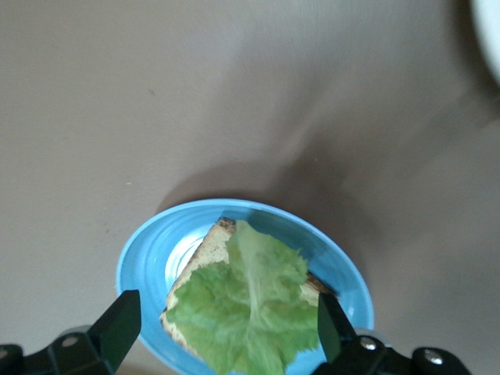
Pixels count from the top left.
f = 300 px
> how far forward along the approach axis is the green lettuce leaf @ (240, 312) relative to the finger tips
Around 3 centimetres forward.
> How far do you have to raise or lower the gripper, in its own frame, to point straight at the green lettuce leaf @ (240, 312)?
You'd move 2 centimetres down.
